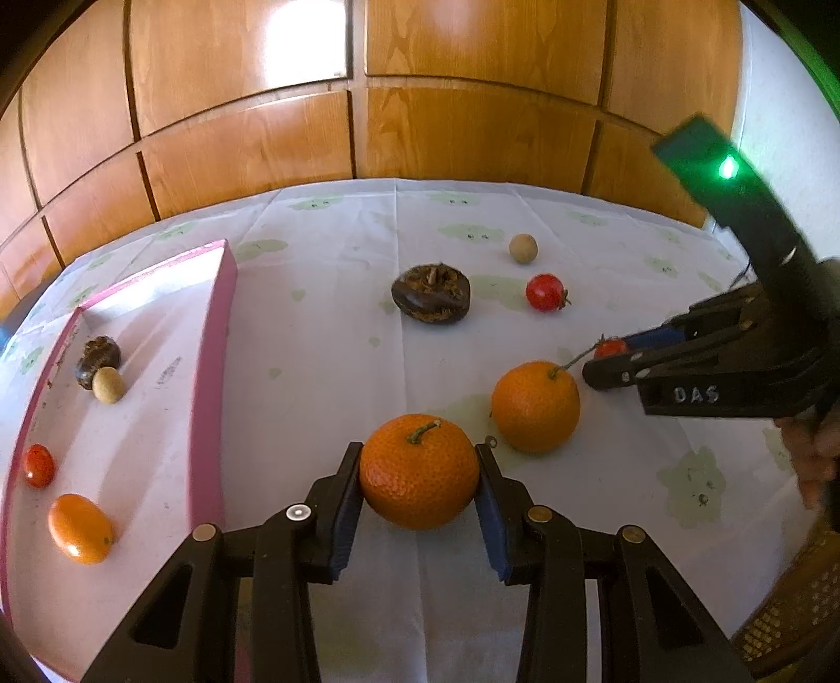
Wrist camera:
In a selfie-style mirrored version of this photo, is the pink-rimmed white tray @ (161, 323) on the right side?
Yes.
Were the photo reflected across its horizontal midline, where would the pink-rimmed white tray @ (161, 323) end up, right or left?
Left.
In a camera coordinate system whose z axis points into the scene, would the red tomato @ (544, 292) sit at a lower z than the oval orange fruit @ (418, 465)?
No.
